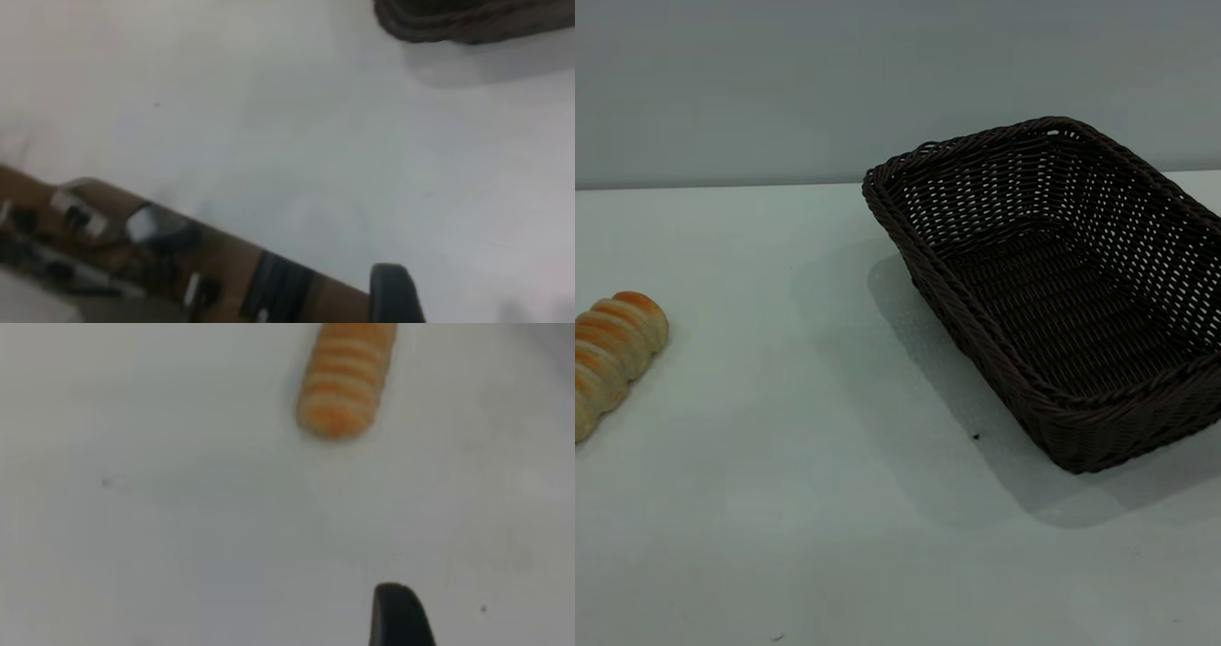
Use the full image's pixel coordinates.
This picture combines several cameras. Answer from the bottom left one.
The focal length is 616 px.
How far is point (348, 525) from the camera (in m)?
0.474
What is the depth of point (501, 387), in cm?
53.3
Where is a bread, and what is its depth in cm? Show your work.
Position in the image: (348, 361)
Edges: (311, 352), (387, 372)
Size in the image = sqrt((387 - 311)**2 + (372 - 352)**2) = 79 px
Real size ~ 6.4 cm
Depth = focal length * real size / size in the image = 616 * 6.4 / 79 = 49.9 cm
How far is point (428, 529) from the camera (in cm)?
47.5
